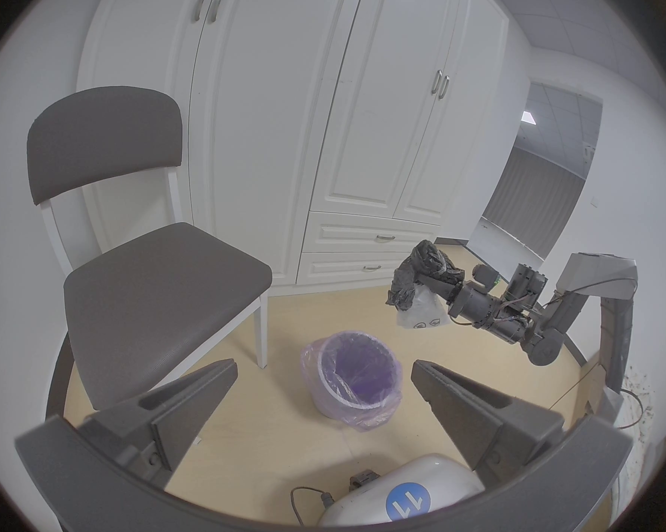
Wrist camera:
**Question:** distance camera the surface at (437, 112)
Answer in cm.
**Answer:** 60 centimetres

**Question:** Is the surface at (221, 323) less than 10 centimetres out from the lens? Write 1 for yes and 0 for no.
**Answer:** 0

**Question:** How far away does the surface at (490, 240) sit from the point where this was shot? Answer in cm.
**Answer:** 317 centimetres

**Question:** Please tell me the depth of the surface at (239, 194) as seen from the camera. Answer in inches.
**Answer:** 22 inches

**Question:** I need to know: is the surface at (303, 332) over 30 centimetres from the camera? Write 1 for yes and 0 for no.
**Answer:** 1

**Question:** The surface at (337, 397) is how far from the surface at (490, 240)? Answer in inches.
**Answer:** 167 inches

